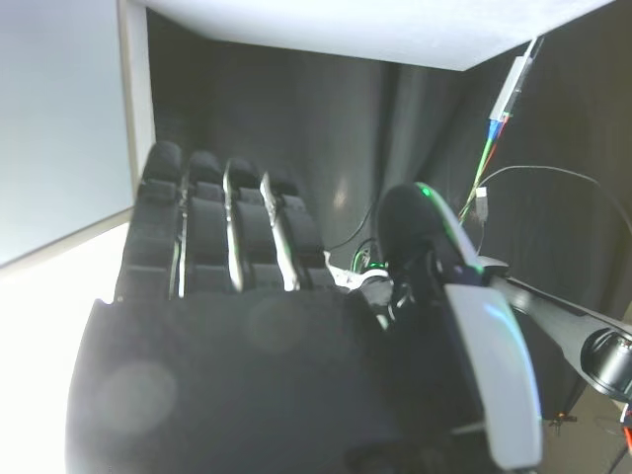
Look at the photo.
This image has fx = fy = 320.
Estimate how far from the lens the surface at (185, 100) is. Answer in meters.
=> 0.719 m.
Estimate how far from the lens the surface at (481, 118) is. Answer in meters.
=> 0.721 m.
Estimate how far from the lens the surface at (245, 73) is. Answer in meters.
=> 0.694 m.
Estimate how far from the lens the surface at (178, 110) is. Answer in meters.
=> 0.727 m.
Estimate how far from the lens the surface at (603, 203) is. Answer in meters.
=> 0.824 m.
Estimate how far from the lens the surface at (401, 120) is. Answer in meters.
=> 0.731 m.
